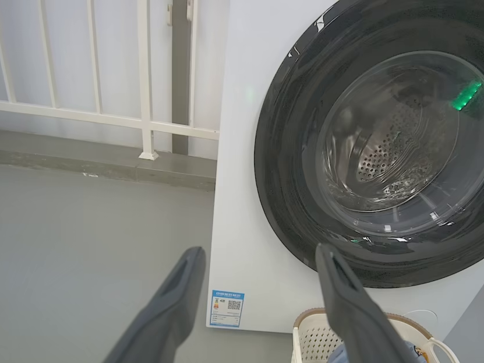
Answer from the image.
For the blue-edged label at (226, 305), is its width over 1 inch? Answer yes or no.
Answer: yes
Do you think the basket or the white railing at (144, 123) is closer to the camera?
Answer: The basket is nearer.
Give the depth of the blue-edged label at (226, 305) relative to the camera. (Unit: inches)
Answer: Depth: 22.4 inches.
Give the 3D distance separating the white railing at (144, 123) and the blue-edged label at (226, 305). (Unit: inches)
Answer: roughly 31.6 inches
